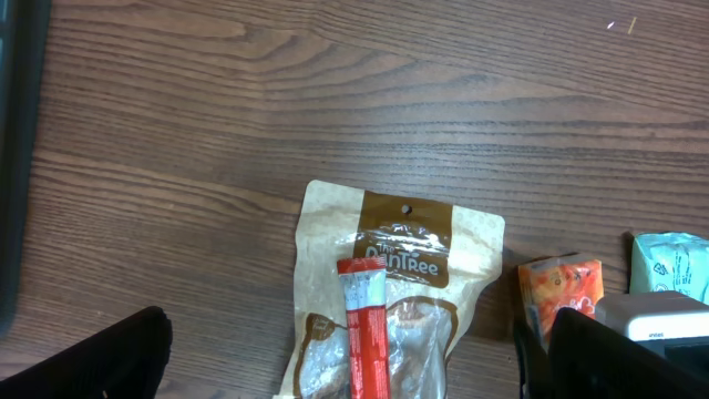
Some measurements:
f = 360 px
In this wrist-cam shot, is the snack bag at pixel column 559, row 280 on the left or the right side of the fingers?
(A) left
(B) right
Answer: (B) right
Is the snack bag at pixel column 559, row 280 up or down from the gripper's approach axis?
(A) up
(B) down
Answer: (B) down
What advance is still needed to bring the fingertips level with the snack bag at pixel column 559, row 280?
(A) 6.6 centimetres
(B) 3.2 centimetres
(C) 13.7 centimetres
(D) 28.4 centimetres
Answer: (C) 13.7 centimetres
